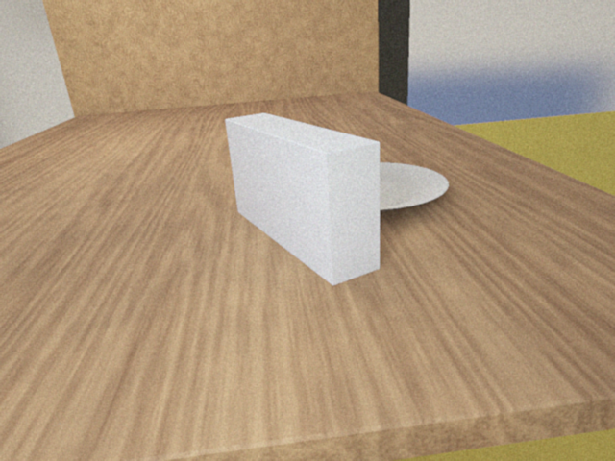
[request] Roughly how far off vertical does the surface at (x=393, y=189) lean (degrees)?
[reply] 90
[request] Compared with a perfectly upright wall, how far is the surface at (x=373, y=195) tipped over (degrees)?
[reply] 0
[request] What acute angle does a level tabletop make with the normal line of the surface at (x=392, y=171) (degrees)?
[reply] 69
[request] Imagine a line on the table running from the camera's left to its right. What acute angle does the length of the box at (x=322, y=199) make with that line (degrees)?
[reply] 60
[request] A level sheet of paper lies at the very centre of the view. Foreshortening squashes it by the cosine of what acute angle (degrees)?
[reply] 66
